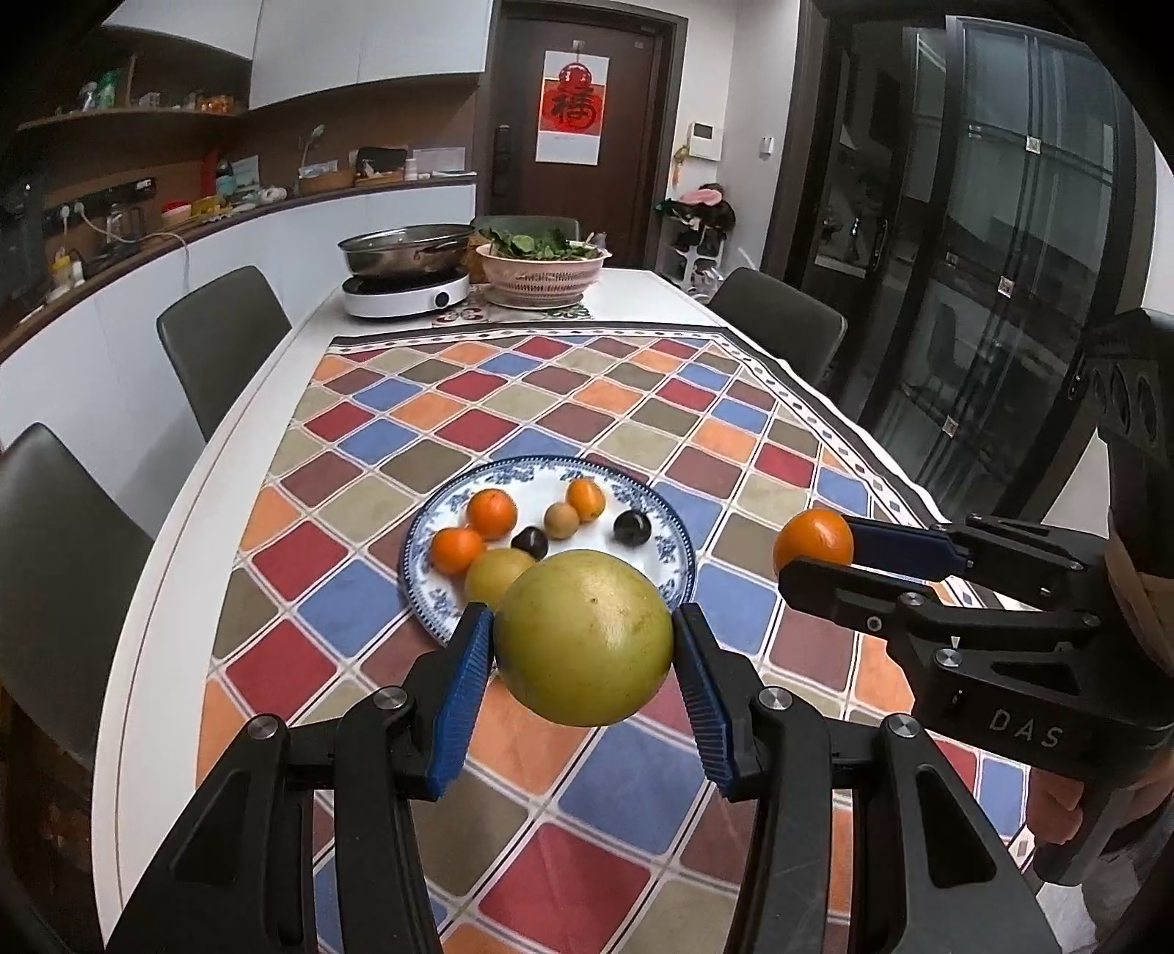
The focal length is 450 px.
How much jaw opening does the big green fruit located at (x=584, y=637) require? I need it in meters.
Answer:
0.044
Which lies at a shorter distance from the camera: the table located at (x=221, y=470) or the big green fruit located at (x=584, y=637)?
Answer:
big green fruit
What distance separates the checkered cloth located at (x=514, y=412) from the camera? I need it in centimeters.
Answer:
50.2
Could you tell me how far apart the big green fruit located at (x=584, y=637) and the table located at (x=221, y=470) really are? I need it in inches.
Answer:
19.5
